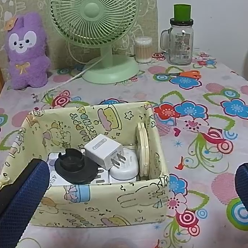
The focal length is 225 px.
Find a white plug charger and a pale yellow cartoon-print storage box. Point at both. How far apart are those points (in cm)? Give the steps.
White plug charger: at (102, 150), depth ≈ 31.6 cm
Pale yellow cartoon-print storage box: at (102, 210), depth ≈ 22.7 cm
Offset across the image ≈ 5.2 cm
Depth offset = 31.6 - 22.7 = 8.9 cm
Straight-line distance = sqrt(offset across the image^2 + depth offset^2) = sqrt(5.2^2 + 8.9^2) = 10.3 cm
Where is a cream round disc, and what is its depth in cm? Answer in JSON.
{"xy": [143, 148], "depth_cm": 29.2}
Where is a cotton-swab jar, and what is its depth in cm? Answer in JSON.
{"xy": [143, 50], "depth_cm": 70.7}
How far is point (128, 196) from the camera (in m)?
0.216
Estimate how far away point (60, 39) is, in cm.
67.7
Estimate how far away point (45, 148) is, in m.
0.351
